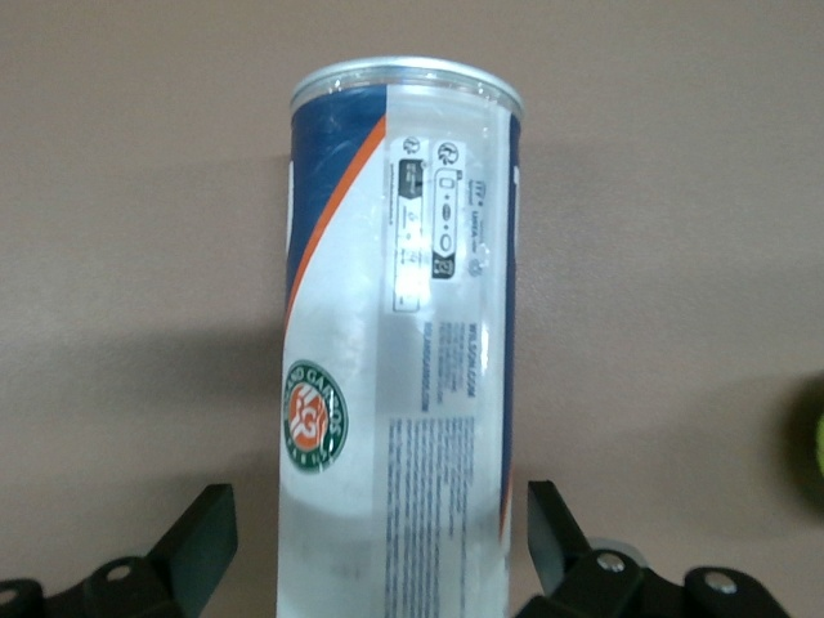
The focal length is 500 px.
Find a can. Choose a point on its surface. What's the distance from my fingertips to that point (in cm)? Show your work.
Where the fingertips would meet: at (382, 492), depth ≈ 16.4 cm
Can: at (395, 424), depth ≈ 12.8 cm
Forward = object depth - fingertip depth = 12.8 - 16.4 = -3.6 cm
Right of the fingertips ≈ 0.6 cm
Down from the fingertips ≈ -3.1 cm
Straight-line distance = √(forward² + right² + down²) = √((-3.6)² + 0.6² + (-3.1)²) = 4.8 cm
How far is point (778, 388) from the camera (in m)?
0.21
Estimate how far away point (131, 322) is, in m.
0.20
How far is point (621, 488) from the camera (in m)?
0.20
